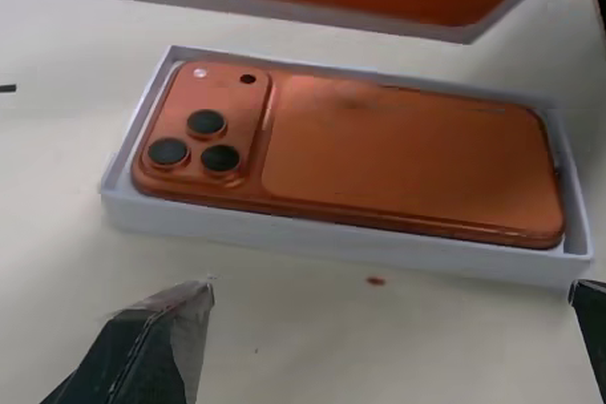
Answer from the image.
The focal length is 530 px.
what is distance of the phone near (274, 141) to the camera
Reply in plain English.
Around 207 mm.
